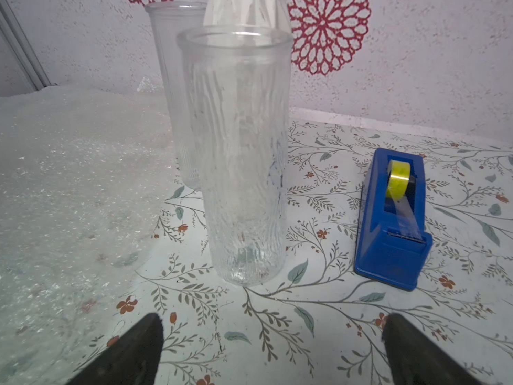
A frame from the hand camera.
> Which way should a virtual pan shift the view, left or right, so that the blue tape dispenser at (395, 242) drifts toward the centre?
Right
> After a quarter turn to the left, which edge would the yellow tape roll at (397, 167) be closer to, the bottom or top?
Top
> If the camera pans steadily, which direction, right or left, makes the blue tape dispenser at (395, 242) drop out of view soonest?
Left
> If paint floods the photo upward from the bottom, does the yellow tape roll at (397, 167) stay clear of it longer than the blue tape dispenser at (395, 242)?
Yes
